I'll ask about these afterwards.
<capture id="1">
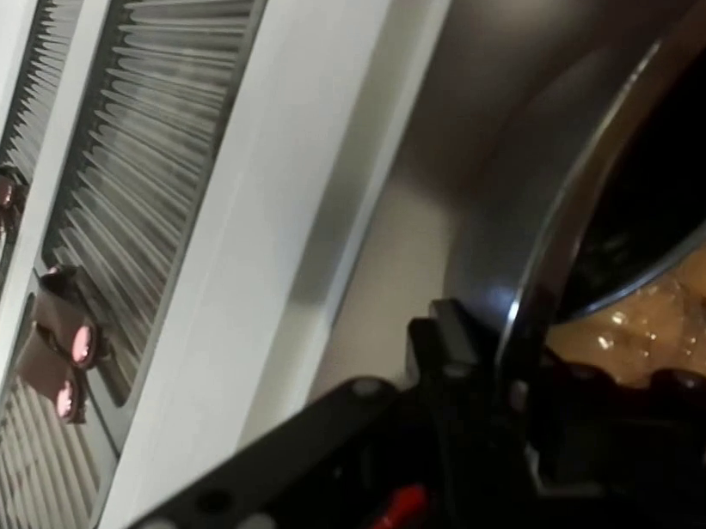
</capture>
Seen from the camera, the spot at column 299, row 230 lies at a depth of one hundred fifty-nine millimetres.
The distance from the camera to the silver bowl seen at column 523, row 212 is one hundred thirty-nine millimetres.
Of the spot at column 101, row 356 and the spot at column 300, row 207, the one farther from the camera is the spot at column 101, row 356.
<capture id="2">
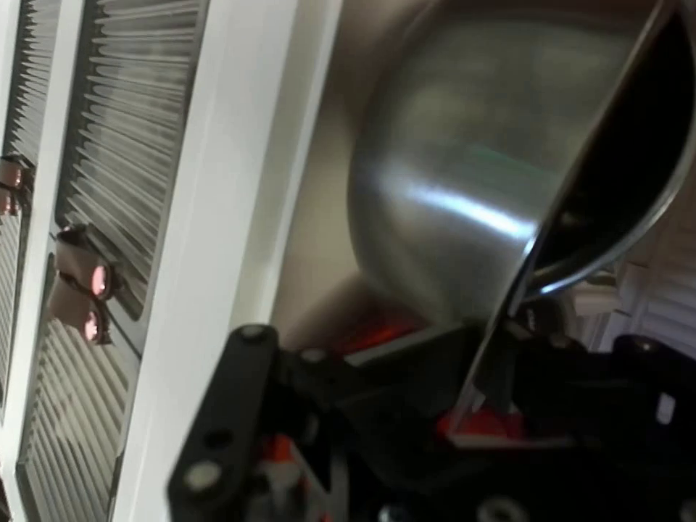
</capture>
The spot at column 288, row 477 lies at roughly ninety-four millimetres from the camera.
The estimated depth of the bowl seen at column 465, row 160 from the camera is one hundred fifty-seven millimetres.
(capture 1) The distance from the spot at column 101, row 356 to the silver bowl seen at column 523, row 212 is one hundred ninety-eight millimetres.
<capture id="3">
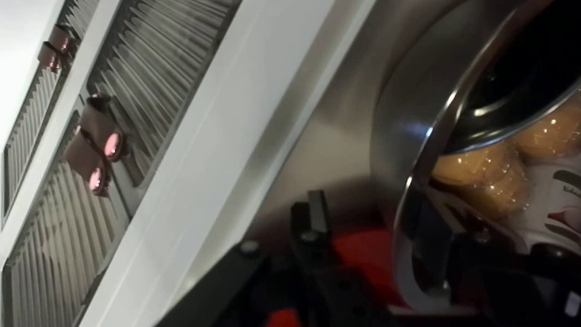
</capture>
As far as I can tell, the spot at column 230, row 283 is one hundred two millimetres from the camera.
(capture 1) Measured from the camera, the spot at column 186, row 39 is three hundred eleven millimetres away.
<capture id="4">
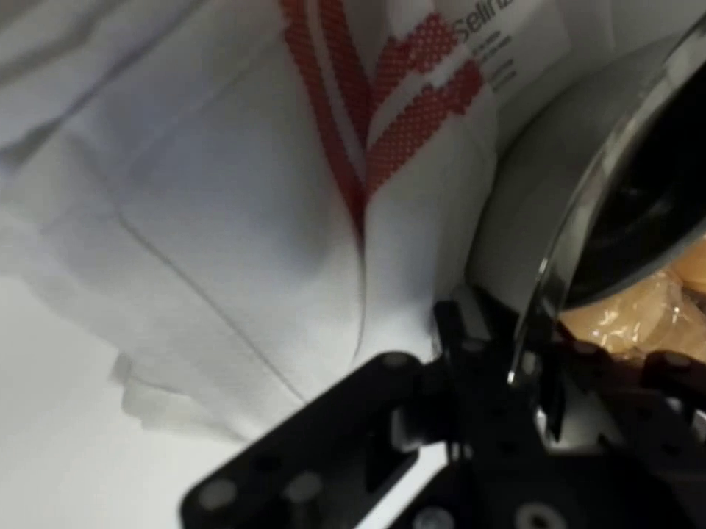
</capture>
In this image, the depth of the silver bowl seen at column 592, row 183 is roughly one hundred thirty millimetres.
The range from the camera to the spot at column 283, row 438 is ninety-seven millimetres.
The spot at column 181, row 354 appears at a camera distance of one hundred seventy-one millimetres.
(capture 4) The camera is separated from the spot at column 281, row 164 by one hundred fifty-five millimetres.
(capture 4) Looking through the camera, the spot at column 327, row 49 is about one hundred forty-nine millimetres away.
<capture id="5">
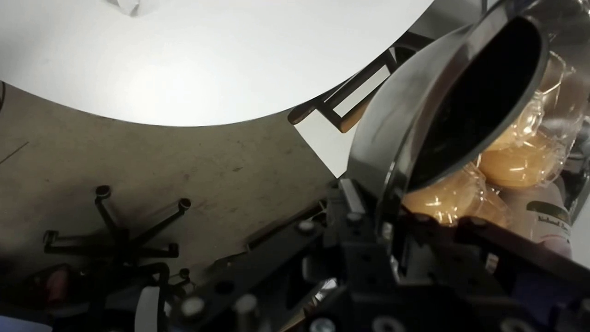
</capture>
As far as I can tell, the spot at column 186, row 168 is one thousand seven hundred fifty-nine millimetres from the camera.
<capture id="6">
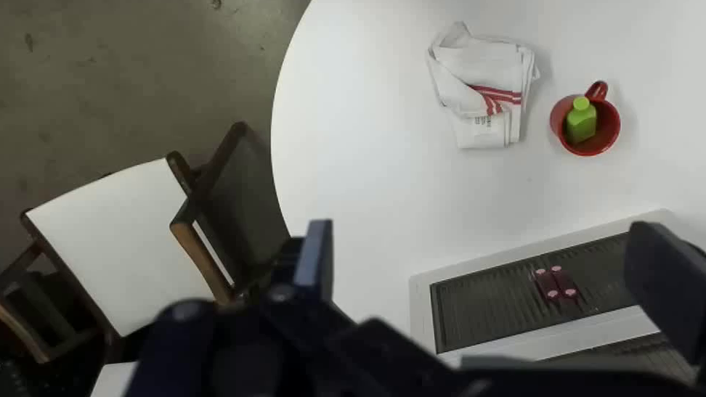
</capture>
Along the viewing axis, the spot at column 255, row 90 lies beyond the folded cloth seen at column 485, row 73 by nine hundred thirty-four millimetres.
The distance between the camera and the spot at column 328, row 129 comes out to nine hundred seventy-five millimetres.
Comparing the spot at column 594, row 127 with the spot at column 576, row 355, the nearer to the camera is the spot at column 576, row 355.
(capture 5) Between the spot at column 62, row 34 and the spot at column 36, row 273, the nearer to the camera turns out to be the spot at column 62, row 34.
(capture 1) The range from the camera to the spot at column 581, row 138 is one hundred twenty-eight millimetres.
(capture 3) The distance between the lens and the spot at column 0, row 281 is three hundred ninety-eight millimetres.
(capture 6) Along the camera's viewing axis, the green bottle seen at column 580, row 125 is eight hundred fifty-eight millimetres out.
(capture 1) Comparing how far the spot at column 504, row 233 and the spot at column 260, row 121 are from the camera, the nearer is the spot at column 504, row 233.
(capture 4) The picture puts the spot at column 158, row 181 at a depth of one hundred forty-eight millimetres.
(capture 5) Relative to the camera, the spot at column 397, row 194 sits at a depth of one hundred thirty-five millimetres.
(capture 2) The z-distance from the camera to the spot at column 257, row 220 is one hundred seventy-eight millimetres.
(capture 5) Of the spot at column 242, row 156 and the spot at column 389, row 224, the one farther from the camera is the spot at column 242, row 156.
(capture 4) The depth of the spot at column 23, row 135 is one hundred thirty-nine millimetres.
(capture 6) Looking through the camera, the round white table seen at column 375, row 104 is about nine hundred forty-six millimetres away.
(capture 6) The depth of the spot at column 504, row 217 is nine hundred eighty-eight millimetres.
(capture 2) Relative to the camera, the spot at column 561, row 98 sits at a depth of one hundred forty-four millimetres.
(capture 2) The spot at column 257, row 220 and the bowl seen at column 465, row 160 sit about seventy millimetres from each other.
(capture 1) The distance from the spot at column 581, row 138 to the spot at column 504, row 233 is twenty-eight millimetres.
